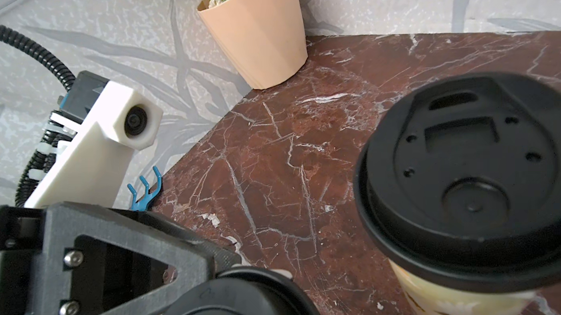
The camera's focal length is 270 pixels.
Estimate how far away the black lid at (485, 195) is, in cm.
9.2
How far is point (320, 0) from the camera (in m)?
0.610
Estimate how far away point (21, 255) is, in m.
0.123
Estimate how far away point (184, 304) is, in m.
0.109
